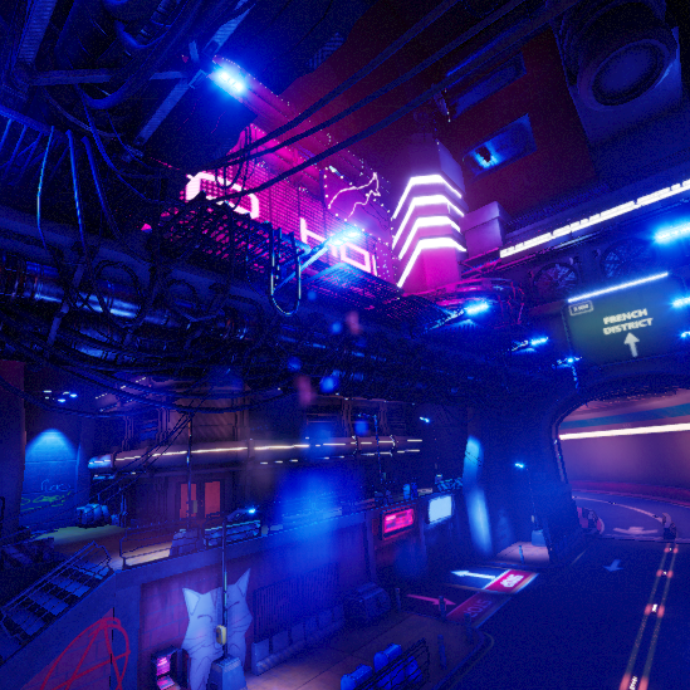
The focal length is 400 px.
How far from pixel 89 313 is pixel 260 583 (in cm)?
1326

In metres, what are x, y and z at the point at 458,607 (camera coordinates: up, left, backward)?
(-13.39, -5.73, -20.44)

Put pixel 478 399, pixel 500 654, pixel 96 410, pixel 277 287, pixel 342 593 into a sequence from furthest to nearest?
pixel 96 410 → pixel 478 399 → pixel 342 593 → pixel 500 654 → pixel 277 287

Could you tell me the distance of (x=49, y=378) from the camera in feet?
93.4

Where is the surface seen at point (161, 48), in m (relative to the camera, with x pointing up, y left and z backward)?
(3.09, 1.92, -4.19)

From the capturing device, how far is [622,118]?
39.6 m

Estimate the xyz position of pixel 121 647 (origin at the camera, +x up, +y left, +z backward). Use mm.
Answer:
(-9330, 6899, -12011)

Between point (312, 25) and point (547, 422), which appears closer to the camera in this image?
point (312, 25)

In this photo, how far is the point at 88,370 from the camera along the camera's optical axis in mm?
8817

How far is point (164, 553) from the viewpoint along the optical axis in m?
16.5

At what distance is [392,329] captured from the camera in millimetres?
15624

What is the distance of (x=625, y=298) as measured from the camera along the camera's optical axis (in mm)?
30408

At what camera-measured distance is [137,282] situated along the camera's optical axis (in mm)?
8925

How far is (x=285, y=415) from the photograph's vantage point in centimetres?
2769

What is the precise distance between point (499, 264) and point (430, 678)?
3359cm

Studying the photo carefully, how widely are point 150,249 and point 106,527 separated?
24894 millimetres

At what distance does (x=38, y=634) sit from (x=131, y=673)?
311cm

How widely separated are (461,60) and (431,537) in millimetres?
59089

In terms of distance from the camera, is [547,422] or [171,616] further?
[547,422]

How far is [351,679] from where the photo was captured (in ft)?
39.7

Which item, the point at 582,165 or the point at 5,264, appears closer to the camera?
the point at 5,264

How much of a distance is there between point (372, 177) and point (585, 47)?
65.3ft

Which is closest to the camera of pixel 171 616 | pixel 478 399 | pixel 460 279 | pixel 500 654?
pixel 171 616
